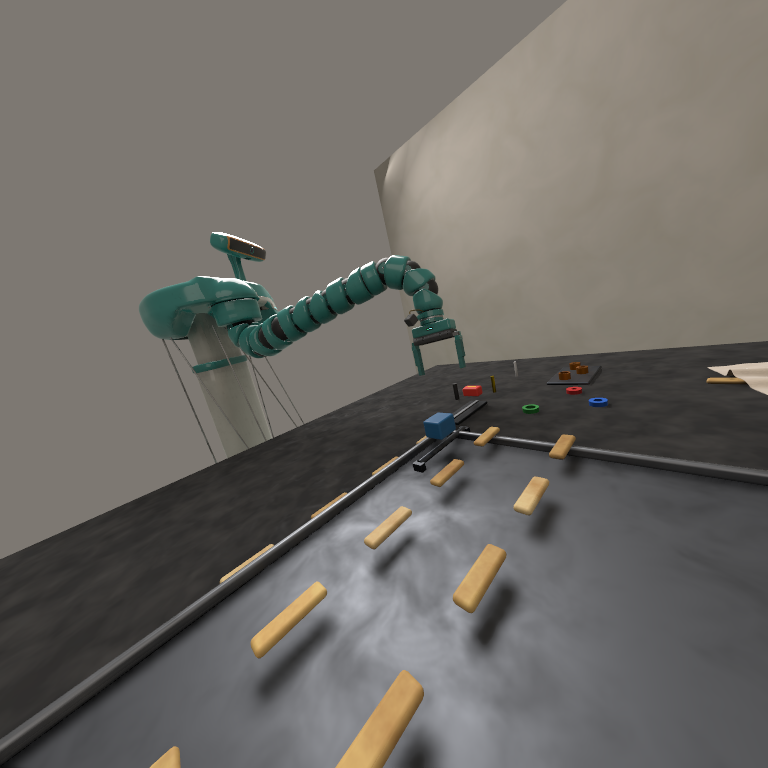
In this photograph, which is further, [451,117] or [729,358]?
[451,117]

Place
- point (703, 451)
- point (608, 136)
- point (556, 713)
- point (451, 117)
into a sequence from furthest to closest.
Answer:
point (451, 117), point (608, 136), point (703, 451), point (556, 713)

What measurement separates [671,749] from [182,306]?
3.901ft

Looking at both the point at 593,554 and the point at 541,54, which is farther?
the point at 541,54

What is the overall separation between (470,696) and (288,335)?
856 mm

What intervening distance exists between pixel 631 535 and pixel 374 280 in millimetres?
703

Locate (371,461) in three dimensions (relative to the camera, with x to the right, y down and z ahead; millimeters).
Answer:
(-26, 161, 579)

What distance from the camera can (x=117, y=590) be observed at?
0.381 metres

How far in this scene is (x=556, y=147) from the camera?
1879 millimetres

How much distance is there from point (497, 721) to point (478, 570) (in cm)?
8.9

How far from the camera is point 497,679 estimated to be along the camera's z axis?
0.640ft

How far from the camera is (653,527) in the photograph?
0.918ft

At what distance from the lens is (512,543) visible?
299 mm

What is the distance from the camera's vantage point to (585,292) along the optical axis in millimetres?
2004

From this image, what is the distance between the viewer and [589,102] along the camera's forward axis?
1711mm

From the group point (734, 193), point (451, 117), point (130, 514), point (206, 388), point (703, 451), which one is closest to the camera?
point (703, 451)

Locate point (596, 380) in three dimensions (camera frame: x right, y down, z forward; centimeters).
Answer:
(55.9, -0.9, 73.2)

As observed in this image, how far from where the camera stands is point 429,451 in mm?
508

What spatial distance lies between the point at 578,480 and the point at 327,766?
14.58 inches

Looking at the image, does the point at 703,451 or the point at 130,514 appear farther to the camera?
the point at 130,514

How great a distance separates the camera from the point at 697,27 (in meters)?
1.380

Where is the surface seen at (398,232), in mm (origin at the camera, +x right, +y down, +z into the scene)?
(154, -1611, 2961)

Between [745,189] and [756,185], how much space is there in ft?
0.111
